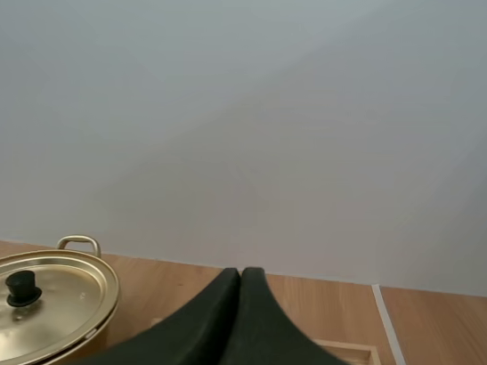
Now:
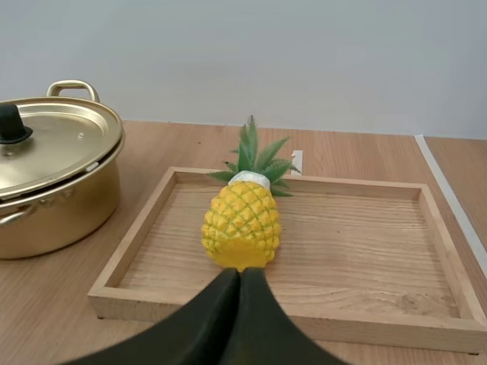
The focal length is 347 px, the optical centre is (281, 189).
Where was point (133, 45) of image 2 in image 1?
[135, 198]
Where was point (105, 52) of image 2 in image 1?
[109, 201]
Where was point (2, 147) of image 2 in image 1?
[13, 310]
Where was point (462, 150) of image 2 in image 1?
[411, 303]
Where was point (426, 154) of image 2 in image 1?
[380, 306]
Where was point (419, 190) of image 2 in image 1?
[369, 352]
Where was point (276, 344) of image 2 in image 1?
on the gripper
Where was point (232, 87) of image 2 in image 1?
[216, 236]
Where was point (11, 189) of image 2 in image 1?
[18, 360]
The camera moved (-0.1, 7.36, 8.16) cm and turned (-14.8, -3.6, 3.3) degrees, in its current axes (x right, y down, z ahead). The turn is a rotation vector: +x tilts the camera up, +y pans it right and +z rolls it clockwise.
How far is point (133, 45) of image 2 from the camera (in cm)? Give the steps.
Match in image 1: (135, 198)
Lens distortion: small
With the camera's turn undone = (135, 198) rotated by (14.8, 3.6, -3.3) degrees = (155, 116)
Disparity in y = 116 - 45 = 71 px
Pixels from centre = 116 - 189 = -73 px
Depth = (focal length · move down - pixels from centre · move ahead) / disparity = (347 · 7.36 - (-73) · 8.16) / 71 = (2553.92 - (-595.68)) / 71 = 3149.6 / 71 = 44.4 cm
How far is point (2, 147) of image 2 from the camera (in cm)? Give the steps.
Match in image 1: (13, 310)
Lens distortion: small
With the camera's turn undone = (13, 310) rotated by (14.8, 3.6, -3.3) degrees = (64, 226)
Disparity in y = 226 - 147 = 79 px
Pixels from centre = 226 - 189 = 37 px
Depth = (focal length · move down - pixels from centre · move ahead) / disparity = (347 · 7.36 - 37 · 8.16) / 79 = (2553.92 - 301.92) / 79 = 2252 / 79 = 28.5 cm
